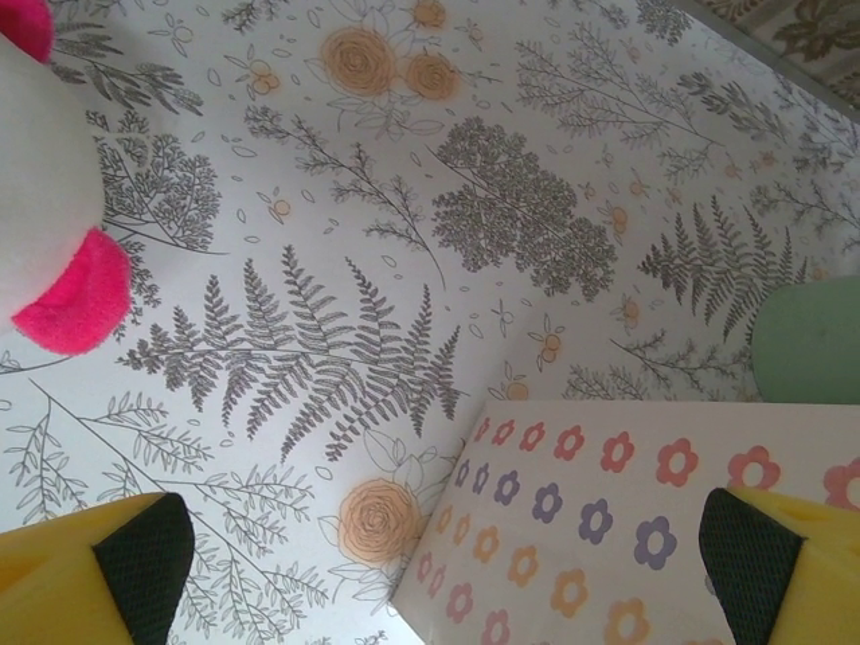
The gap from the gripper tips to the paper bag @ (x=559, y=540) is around 0.10 metres.
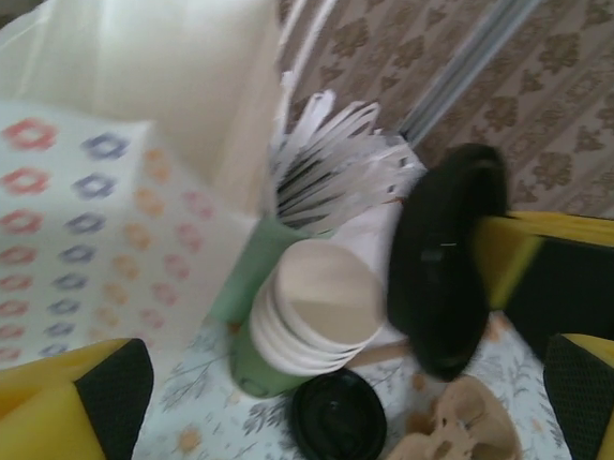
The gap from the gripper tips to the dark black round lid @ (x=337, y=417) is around 0.34 metres.
